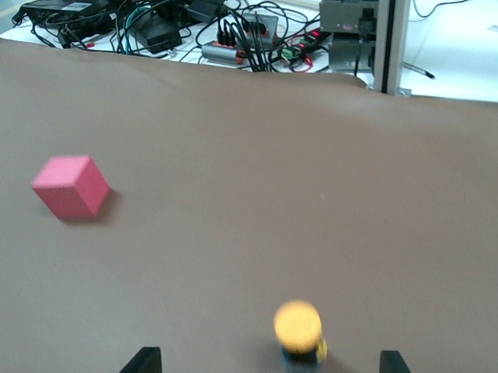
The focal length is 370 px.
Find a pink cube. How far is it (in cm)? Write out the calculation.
Pixel: (69, 184)
Endpoints: (50, 159), (96, 214)
Apparent size = √((96 − 50)² + (214 − 159)²) = 72 px
Actual size ≈ 10.0 cm
Depth = focal length × actual size / apparent size = 370 × 10.0 / 72 = 51.4 cm
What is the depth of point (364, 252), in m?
0.43
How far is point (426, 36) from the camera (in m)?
0.79
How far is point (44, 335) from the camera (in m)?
0.40
